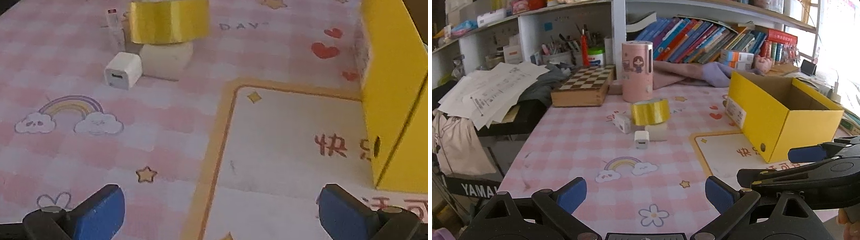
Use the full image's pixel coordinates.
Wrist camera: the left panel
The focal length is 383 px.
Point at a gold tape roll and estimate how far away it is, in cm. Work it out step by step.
Pixel: (169, 20)
Opposite edges: (129, 22), (209, 19)
Size in pixels = √((209 - 129)² + (22 - 19)²) = 80 px
Physical size ≈ 8.3 cm
Depth = focal length · physical size / size in pixels = 383 · 8.3 / 80 = 39.7 cm
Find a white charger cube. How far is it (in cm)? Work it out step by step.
Pixel: (124, 69)
Opposite edges: (104, 67), (142, 73)
Size in pixels = √((142 - 104)² + (73 - 67)²) = 38 px
Physical size ≈ 3.7 cm
Depth = focal length · physical size / size in pixels = 383 · 3.7 / 38 = 37.3 cm
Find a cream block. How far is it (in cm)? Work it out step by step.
Pixel: (167, 60)
Opposite edges: (142, 64), (190, 61)
Size in pixels = √((190 - 142)² + (64 - 61)²) = 48 px
Physical size ≈ 4.7 cm
Depth = focal length · physical size / size in pixels = 383 · 4.7 / 48 = 37.5 cm
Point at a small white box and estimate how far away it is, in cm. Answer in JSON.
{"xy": [115, 25], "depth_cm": 39.3}
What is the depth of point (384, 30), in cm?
29.9
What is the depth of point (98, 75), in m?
0.374
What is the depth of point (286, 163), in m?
0.294
